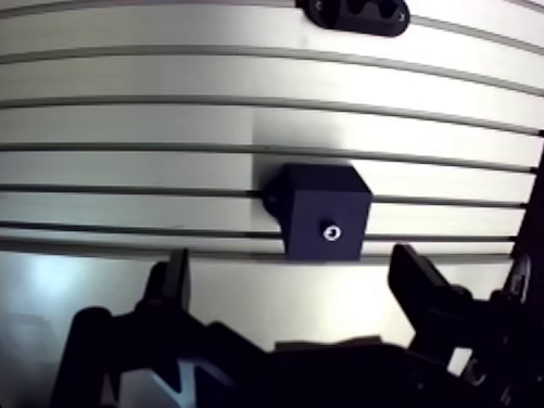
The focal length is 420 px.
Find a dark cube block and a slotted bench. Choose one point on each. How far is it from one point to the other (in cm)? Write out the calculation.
Dark cube block: at (319, 206), depth ≈ 37.1 cm
Slotted bench: at (86, 118), depth ≈ 40.9 cm
Gap across the image ≈ 24.5 cm
Depth gap = 40.9 − 37.1 = 3.8 cm
Total distance = √(gap across the image² + depth gap²) = √(24.5² + 3.8²) = 24.8 cm
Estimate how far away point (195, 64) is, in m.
0.384
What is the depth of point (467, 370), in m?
0.568
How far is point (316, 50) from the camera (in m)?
0.374
